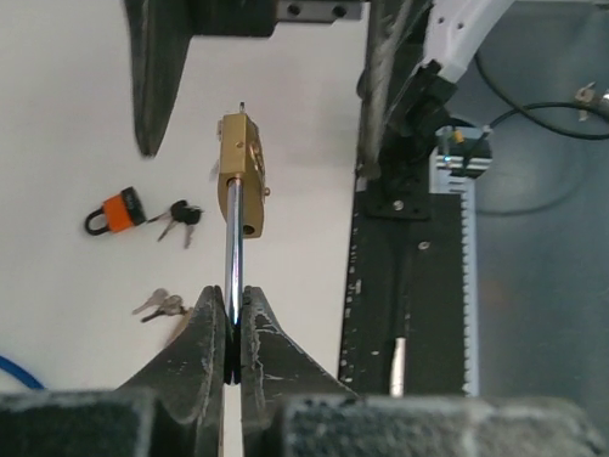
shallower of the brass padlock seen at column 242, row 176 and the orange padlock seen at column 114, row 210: brass padlock
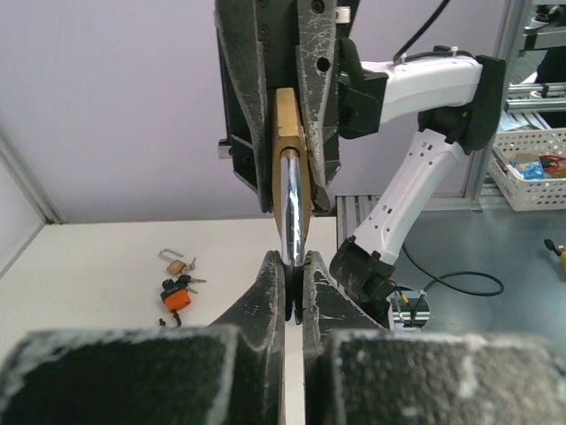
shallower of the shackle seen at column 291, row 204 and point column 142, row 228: shackle seen at column 291, row 204
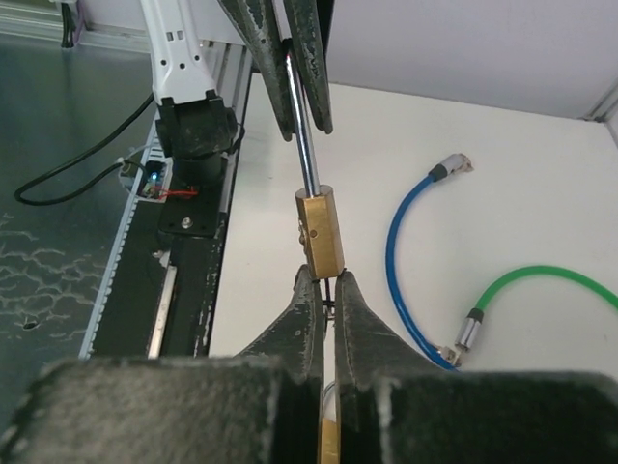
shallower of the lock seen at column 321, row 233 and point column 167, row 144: lock seen at column 321, row 233
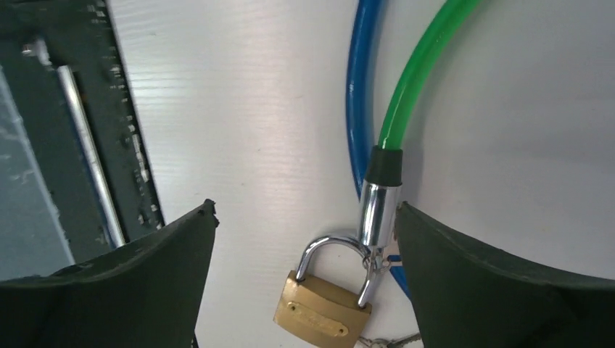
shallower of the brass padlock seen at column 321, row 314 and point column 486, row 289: point column 486, row 289
